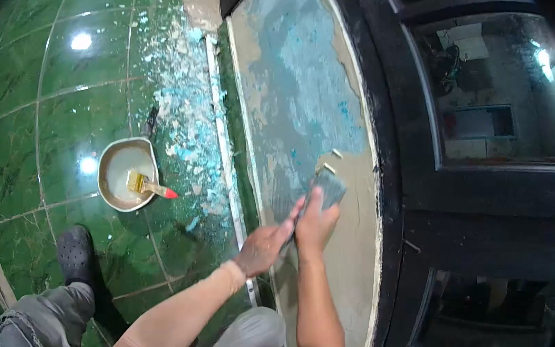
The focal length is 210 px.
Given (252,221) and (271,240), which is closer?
(271,240)

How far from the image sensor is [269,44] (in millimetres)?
442

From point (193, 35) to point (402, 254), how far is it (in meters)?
0.838

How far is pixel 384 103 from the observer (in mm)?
298

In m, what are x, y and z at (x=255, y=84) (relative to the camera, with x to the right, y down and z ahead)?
(-0.053, -0.232, 0.519)

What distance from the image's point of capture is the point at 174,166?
21.95 inches

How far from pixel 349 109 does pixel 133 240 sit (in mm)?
608

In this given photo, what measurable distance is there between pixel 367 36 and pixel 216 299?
0.498 meters

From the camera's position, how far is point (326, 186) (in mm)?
388

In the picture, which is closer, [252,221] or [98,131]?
[98,131]

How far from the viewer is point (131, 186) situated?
0.453 meters

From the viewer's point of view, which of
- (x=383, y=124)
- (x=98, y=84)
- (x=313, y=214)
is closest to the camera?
(x=383, y=124)

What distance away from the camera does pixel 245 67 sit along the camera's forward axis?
536 mm

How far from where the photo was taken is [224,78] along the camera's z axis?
630 millimetres

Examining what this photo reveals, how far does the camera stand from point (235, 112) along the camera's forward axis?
621 mm

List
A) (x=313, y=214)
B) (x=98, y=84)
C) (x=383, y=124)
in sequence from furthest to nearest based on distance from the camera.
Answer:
(x=98, y=84)
(x=313, y=214)
(x=383, y=124)

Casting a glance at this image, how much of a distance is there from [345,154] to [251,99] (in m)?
0.314

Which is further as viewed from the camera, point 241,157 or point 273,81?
point 241,157

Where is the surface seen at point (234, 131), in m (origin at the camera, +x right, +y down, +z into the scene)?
(-0.130, -0.130, 0.644)

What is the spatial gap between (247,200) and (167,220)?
0.846 ft

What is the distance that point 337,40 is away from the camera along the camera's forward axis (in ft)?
1.016

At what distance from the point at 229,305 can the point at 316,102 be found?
69.6 centimetres

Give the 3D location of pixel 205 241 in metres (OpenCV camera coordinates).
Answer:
(-0.222, 0.209, 0.604)
